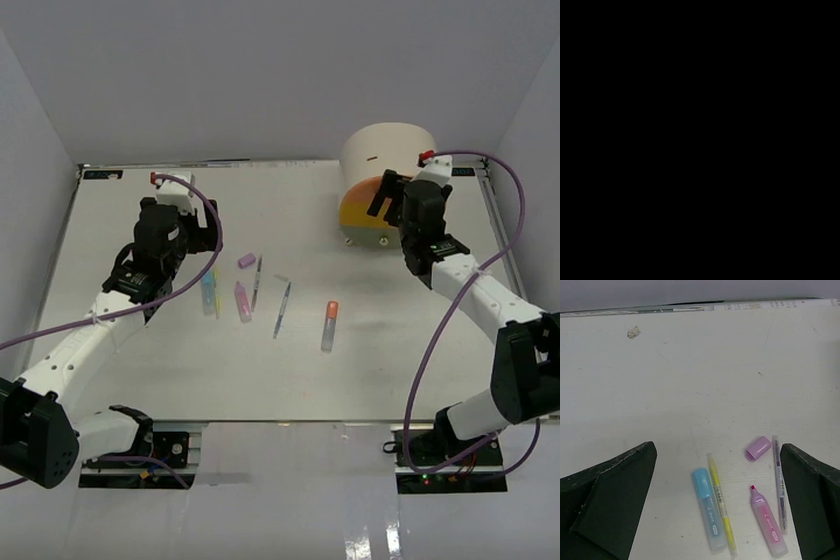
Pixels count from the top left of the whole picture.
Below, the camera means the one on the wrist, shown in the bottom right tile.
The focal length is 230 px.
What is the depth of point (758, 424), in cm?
40.2
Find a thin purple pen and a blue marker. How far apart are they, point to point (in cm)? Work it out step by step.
Thin purple pen: pixel (778, 481), depth ≈ 36.6 cm
Blue marker: pixel (707, 508), depth ≈ 33.6 cm
Difference in the image plane ≈ 11.5 cm
Depth difference = 36.6 - 33.6 = 3.0 cm
Distance = sqrt(difference in the image plane^2 + depth difference^2) = sqrt(11.5^2 + 3.0^2) = 11.9 cm
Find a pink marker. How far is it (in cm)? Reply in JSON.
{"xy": [767, 519], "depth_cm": 33.4}
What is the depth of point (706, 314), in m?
0.49
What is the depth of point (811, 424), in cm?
40.8
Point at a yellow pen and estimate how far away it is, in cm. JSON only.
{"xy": [721, 504], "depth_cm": 34.5}
